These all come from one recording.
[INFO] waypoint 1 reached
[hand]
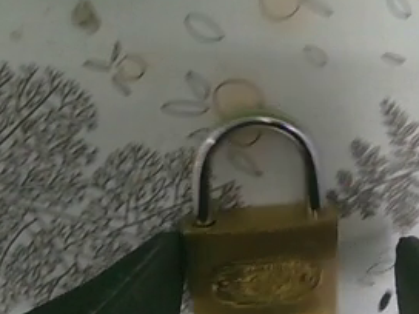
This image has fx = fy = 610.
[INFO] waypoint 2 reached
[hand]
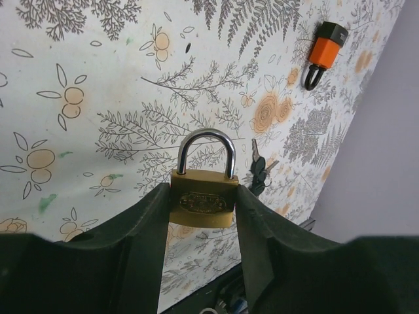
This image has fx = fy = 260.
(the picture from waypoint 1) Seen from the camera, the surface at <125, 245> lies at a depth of 152 mm.
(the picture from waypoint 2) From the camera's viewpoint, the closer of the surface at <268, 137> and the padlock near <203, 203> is the padlock near <203, 203>.
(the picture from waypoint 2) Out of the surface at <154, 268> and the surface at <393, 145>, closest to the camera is the surface at <154, 268>.
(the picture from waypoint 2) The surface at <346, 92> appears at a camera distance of 442 mm.
